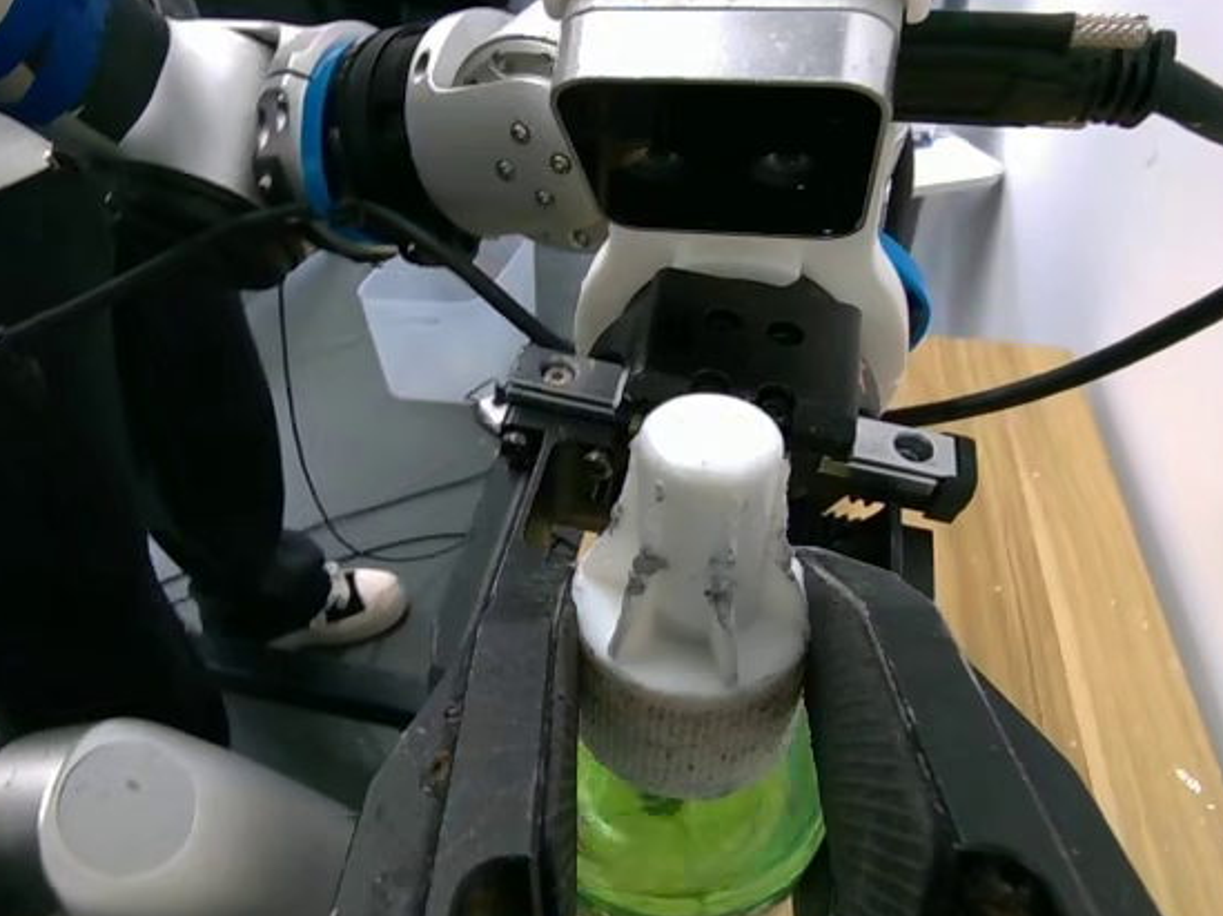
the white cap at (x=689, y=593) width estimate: 2.3 cm
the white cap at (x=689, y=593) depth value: 8.4 cm
